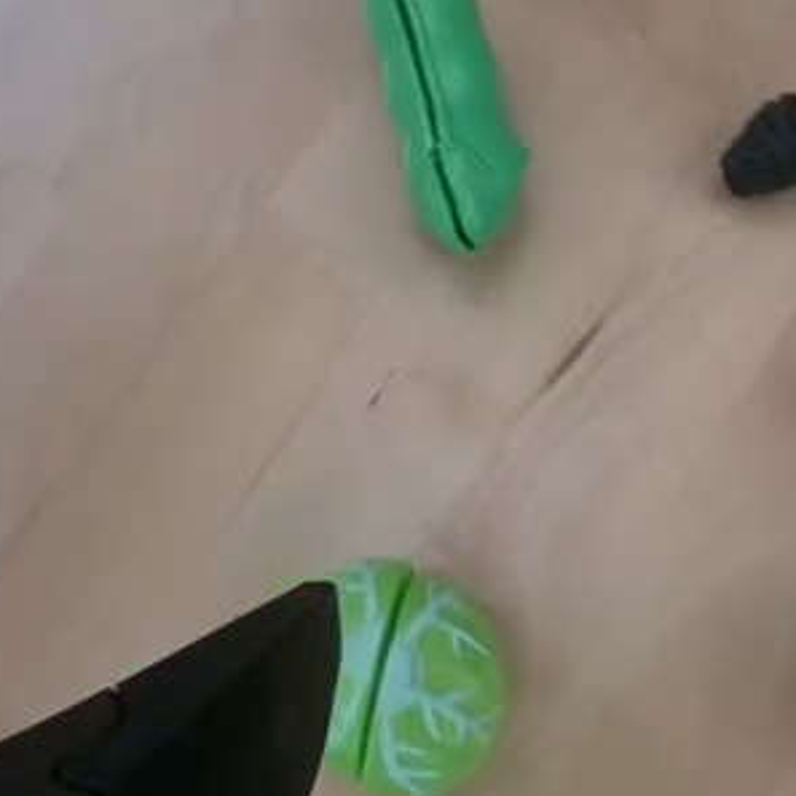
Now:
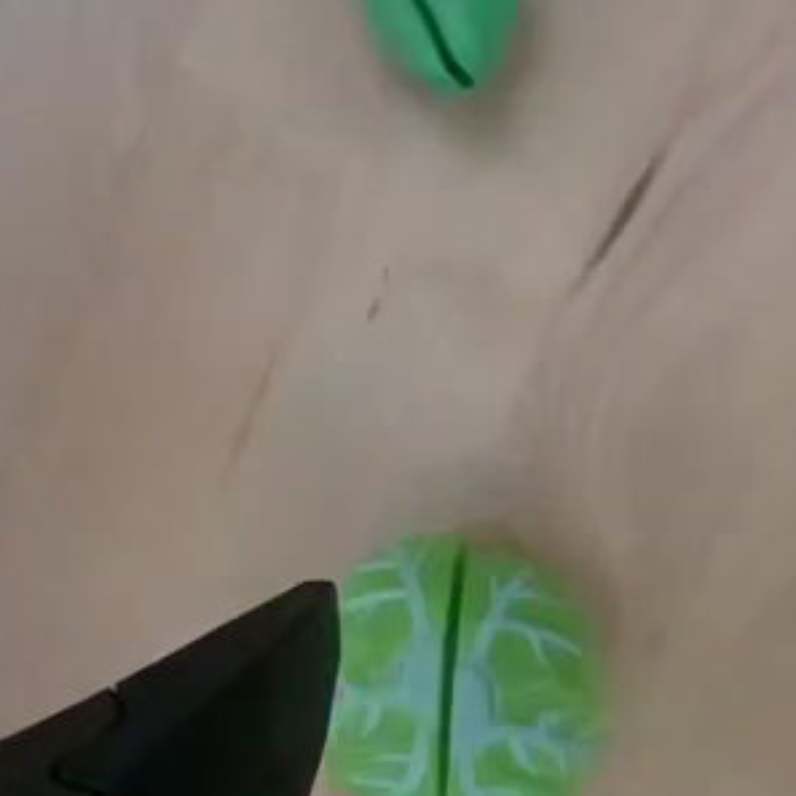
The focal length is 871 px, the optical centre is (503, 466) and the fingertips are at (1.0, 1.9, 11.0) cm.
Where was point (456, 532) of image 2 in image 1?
[409, 559]
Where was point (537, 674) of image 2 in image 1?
[452, 660]
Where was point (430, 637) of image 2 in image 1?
[377, 619]
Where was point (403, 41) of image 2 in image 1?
[429, 212]
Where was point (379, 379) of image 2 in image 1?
[369, 449]
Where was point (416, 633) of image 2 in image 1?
[368, 615]
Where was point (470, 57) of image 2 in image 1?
[475, 230]
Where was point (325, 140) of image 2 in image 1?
[363, 272]
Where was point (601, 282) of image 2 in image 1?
[549, 401]
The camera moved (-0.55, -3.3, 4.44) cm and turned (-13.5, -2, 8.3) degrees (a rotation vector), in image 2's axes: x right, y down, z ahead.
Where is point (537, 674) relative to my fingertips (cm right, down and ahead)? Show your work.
In image 1: (452, 660)
Lens distortion: small
With the camera's turn undone = (452, 660) rotated by (13.5, 2, -8.3) degrees = (497, 455)
Disparity in y = 455 - 674 = -219 px
Pixels from centre = 455 - 466 = -11 px
Depth = (focal length * move down - pixels from centre * move ahead) / disparity = (871 * (-3.3) - (-11) * 4.44) / (-219) = (-2874.3 - (-48.84)) / (-219) = -2825.46 / (-219) = 12.9 cm
Right of the camera = (x - centre x) * depth / focal length = (537 - 503) * 12.9 / 871 = 0.5 cm
Down from the camera = (y - centre y) * depth / focal length = (674 - 466) * 12.9 / 871 = 3.1 cm
Offset = (right, down, depth) - fingertips = (0.5, 3.1, 12.9) - (1.0, 1.9, 11.0) = (-0.5, 1.2, 1.9) cm
Would closing now pinch that exact spot? maybe
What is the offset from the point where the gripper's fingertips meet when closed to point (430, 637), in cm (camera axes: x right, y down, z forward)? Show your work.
In image 1: (377, 619)
Lens distortion: small
With the camera's turn undone = (377, 619) rotated by (13.5, 2, -8.3) degrees = (418, 427)
Disparity in y = 427 - 637 = -210 px
Pixels from centre = 427 - 466 = -39 px
Depth = (focal length * move down - pixels from centre * move ahead) / disparity = (871 * (-3.3) - (-39) * 4.44) / (-210) = (-2874.3 - (-173.16)) / (-210) = -2701.14 / (-210) = 12.9 cm
Right of the camera = (x - centre x) * depth / focal length = (430 - 503) * 12.9 / 871 = -1.1 cm
Down from the camera = (y - centre y) * depth / focal length = (637 - 466) * 12.9 / 871 = 2.5 cm
Offset = (right, down, depth) - fingertips = (-1.1, 2.5, 12.9) - (1.0, 1.9, 11.0) = (-2.1, 0.6, 1.9) cm
Would closing now pinch that exact spot? no
